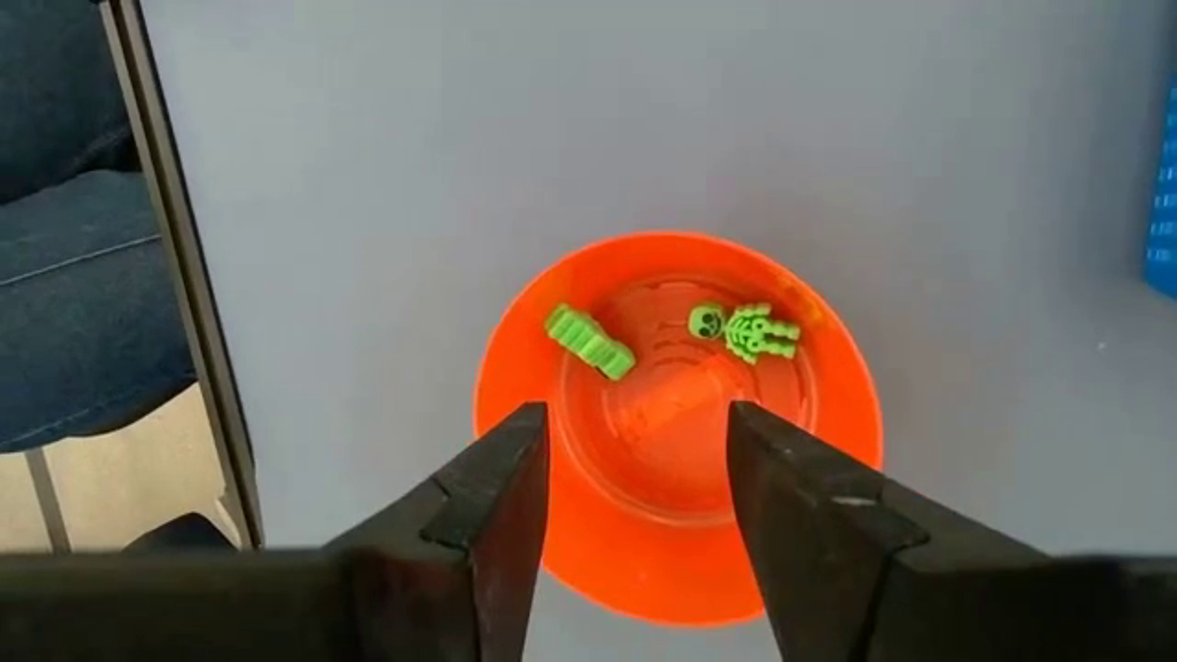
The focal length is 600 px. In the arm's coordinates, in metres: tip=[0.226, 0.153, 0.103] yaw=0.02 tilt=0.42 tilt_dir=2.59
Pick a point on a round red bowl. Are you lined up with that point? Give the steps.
Round red bowl: at (679, 414)
Going straight down, the gripper lands at: (719, 345)
Offset right in the picture ≈ -0.014 m
Offset up in the picture ≈ -0.026 m
Picture right, in the arm's axes = (cos(yaw), sin(yaw)) = (cos(0.02), sin(0.02)) = (1.000, 0.020)
Picture up, in the arm's axes = (-sin(yaw), cos(yaw)) = (-0.020, 1.000)
Move = offset right · picture right + offset up · picture up = -0.014 · (1.000, 0.020) + (-0.026) · (-0.020, 1.000) = (-0.013, -0.026) m
Goal = tip + move = (0.226, 0.153) + (-0.013, -0.026) = (0.213, 0.127) m
Distance to move = √((-0.013)² + (-0.026)²) = 0.029 m
Lined up (within 0.02 m)? 0.029 ≥ 0.02, so no
